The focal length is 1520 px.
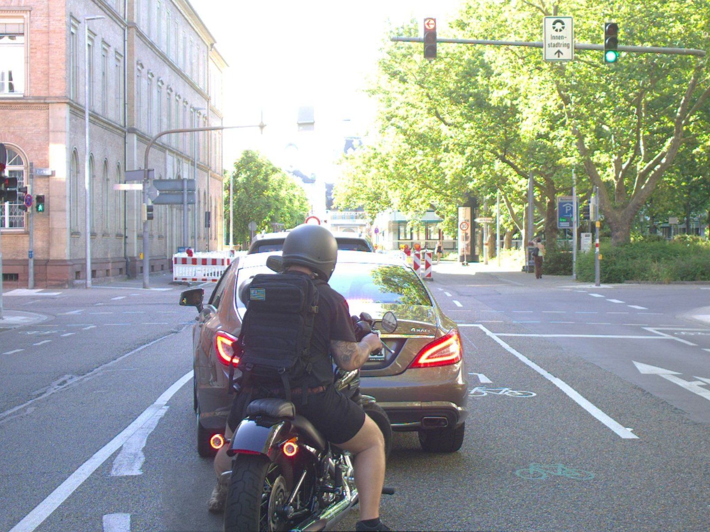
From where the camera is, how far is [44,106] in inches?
1903

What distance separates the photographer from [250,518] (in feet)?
21.1

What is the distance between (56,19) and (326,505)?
4328cm

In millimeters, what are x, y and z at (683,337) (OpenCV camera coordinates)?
(5432, 1172, 25137)

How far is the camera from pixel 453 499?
9008mm

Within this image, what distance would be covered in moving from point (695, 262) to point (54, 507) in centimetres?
4636

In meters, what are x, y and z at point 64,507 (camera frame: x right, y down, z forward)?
(-1.67, 1.38, 8.75)

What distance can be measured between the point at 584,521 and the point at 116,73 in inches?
1916

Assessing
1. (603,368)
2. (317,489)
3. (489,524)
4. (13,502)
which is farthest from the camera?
(603,368)

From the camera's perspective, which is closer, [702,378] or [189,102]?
[702,378]

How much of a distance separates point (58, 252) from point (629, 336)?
27420 mm

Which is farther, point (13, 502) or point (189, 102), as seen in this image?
point (189, 102)

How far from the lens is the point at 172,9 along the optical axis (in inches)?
2742

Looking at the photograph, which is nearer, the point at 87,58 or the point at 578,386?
the point at 578,386

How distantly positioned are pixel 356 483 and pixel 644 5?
44.6 meters

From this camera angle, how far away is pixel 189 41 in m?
75.7

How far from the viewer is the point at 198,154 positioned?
7770 centimetres

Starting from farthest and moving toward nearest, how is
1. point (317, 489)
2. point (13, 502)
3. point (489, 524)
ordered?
1. point (13, 502)
2. point (489, 524)
3. point (317, 489)

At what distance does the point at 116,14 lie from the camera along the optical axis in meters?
48.5

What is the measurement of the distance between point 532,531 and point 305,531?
166 cm

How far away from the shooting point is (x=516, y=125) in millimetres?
72041

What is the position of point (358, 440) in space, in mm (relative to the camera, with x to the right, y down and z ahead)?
(15, 808, 7075)

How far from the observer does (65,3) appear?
48252 mm
